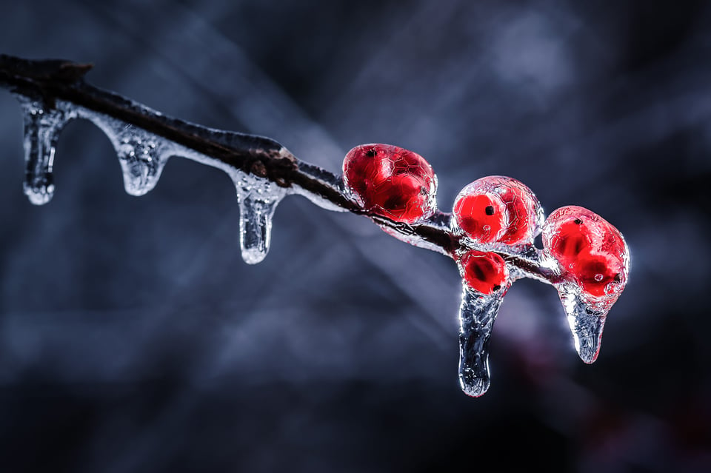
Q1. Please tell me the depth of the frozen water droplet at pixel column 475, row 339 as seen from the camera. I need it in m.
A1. about 0.080 m

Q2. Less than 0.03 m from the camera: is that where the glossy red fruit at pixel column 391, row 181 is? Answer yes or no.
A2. no

